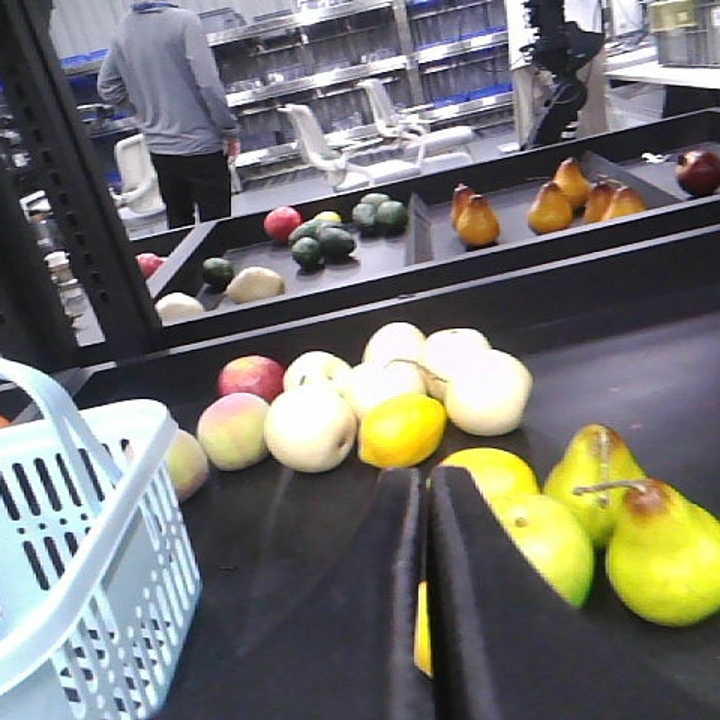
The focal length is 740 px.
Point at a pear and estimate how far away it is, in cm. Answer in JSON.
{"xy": [674, 561], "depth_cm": 42.3}
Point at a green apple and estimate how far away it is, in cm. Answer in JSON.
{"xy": [537, 524], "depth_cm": 45.9}
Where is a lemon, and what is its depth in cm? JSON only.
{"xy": [401, 431], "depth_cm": 65.9}
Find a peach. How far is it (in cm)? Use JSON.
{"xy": [231, 423], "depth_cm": 72.9}
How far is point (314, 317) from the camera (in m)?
0.927
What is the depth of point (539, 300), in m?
0.918
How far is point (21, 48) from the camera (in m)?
0.812
